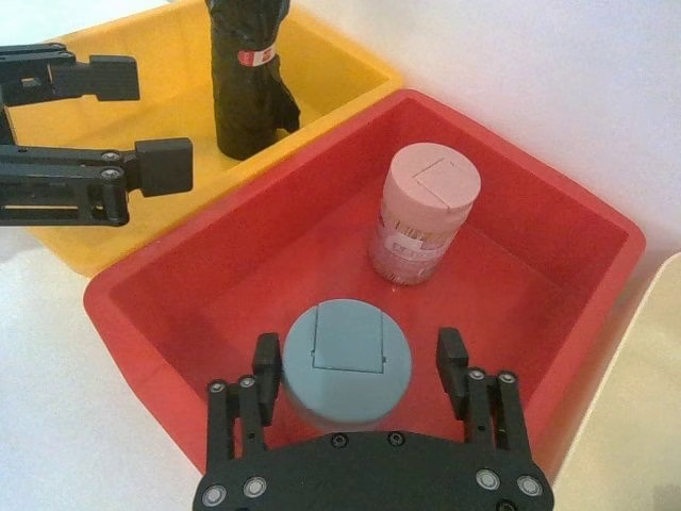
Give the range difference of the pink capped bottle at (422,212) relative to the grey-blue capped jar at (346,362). 5.9 cm more distance.
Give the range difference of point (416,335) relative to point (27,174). 14.4 cm more distance.
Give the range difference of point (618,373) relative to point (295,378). 9.8 cm more distance.
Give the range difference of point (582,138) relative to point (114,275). 7.5 cm more distance.
